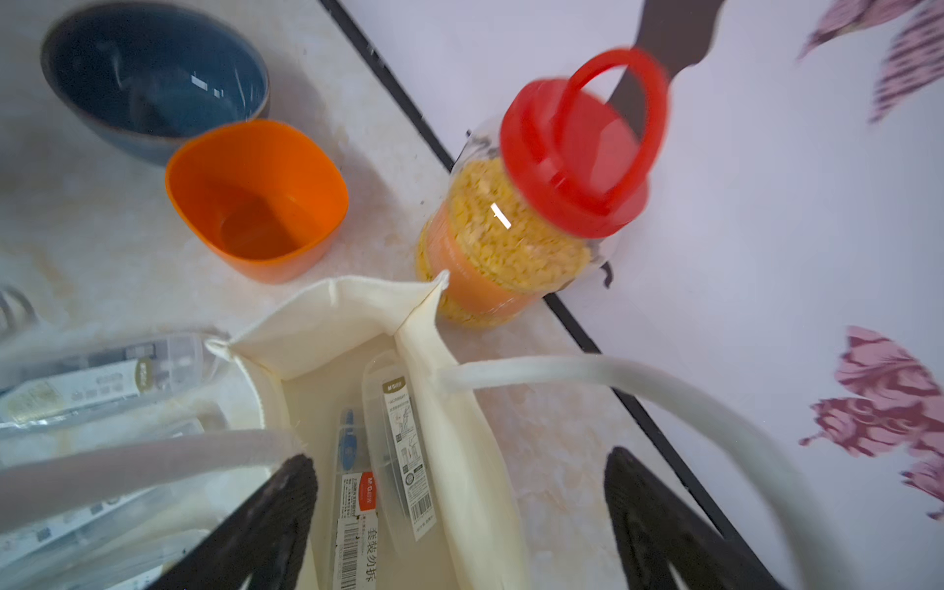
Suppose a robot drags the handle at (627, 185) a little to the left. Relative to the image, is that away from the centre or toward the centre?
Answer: toward the centre
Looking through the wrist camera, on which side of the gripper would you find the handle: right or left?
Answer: right
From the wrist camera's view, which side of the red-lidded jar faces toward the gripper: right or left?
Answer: left
